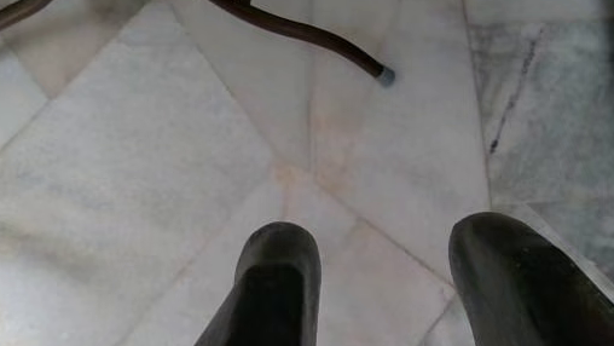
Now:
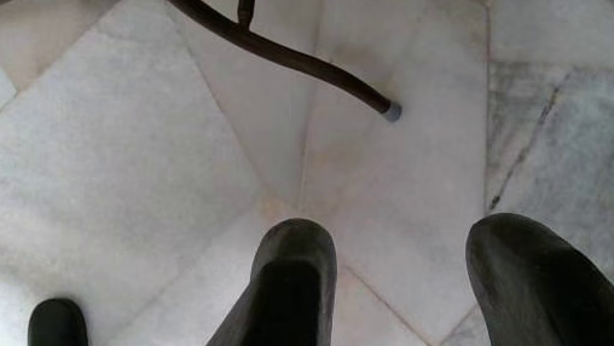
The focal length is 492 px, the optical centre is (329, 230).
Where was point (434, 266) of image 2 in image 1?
[446, 210]
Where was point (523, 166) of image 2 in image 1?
[515, 111]
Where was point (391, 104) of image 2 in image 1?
[384, 68]
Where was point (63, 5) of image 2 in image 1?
[85, 24]
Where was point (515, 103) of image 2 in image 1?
[497, 58]
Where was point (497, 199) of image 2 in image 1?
[495, 143]
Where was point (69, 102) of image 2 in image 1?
[94, 103]
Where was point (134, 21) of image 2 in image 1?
[148, 29]
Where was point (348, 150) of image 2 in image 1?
[350, 115]
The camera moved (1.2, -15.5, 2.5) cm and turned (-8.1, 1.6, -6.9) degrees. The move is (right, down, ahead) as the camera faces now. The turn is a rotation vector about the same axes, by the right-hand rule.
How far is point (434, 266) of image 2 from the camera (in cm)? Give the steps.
In image 1: (446, 210)
Lens distortion: small
With the camera's turn undone = (446, 210) rotated by (8.1, -1.6, 6.9) degrees = (439, 154)
Parallax in y = 154 − 266 = -112 px
Pixels from centre = 154 − 230 = -76 px
Depth = (focal length × move down − pixels from centre × move ahead) / parallax = (492 × (-15.5) − (-76) × 2.5) / (-112) = (-7626 − (-190)) / (-112) = -7436 / (-112) = 66.4 cm
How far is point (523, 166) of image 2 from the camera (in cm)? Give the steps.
In image 1: (515, 111)
Lens distortion: small
With the camera's turn undone = (515, 111) rotated by (8.1, -1.6, 6.9) degrees = (524, 60)
Parallax in y = 60 − 166 = -106 px
Pixels from centre = 60 − 230 = -170 px
Depth = (focal length × move down − pixels from centre × move ahead) / parallax = (492 × (-15.5) − (-170) × 2.5) / (-106) = (-7626 − (-425)) / (-106) = -7201 / (-106) = 67.9 cm
